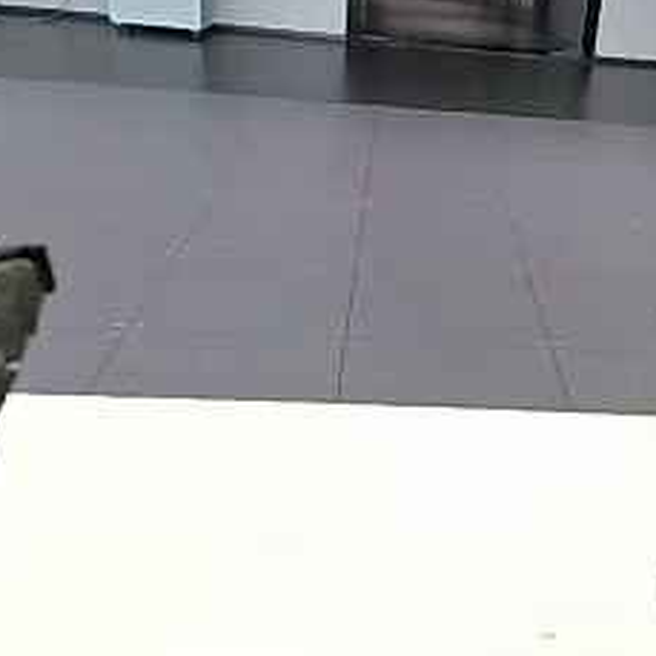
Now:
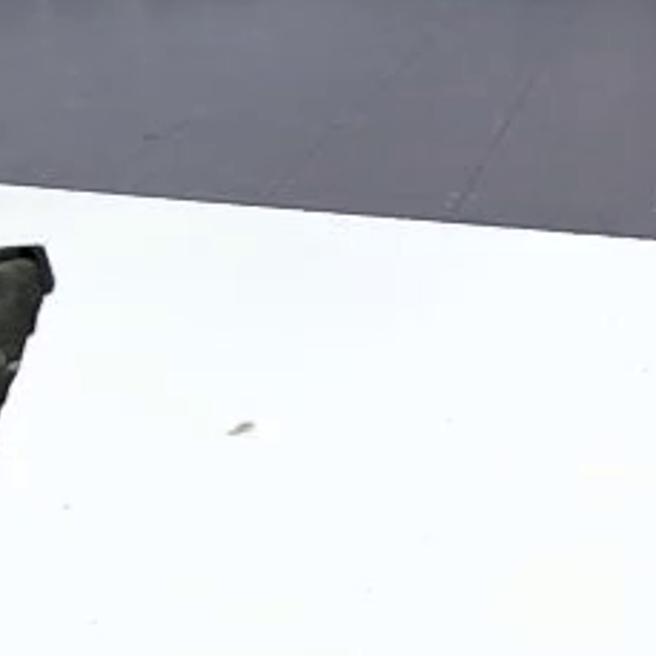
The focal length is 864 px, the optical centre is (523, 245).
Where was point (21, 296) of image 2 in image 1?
on the gripper
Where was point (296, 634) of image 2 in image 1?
out of view
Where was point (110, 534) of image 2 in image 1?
out of view
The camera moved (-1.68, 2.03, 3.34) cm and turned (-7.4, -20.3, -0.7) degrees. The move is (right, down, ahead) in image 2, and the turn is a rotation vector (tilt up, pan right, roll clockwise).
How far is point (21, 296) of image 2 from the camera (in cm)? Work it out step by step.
In image 1: it moves with the camera, so can't triangulate
Depth by eye ≈ 9.2 cm
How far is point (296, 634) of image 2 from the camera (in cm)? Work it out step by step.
In image 1: out of view, so can't triangulate
Depth by eye ≈ 26.1 cm
